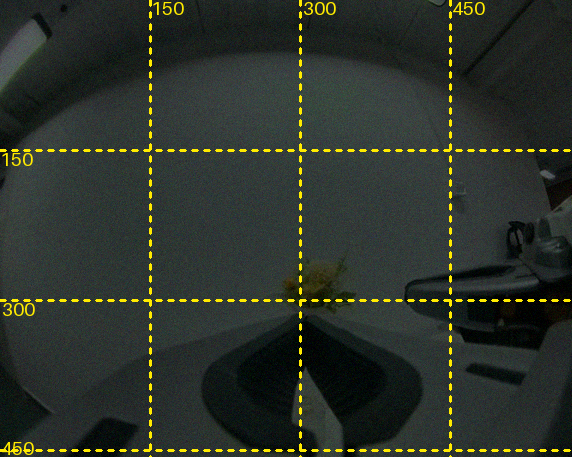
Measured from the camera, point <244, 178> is 61 cm away.
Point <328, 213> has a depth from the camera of 60 cm.
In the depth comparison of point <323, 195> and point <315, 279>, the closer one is point <315, 279>.
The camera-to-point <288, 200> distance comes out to 60 cm.
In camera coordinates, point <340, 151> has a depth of 64 cm.
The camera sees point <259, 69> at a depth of 72 cm.
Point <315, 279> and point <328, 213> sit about 31 cm from each other.
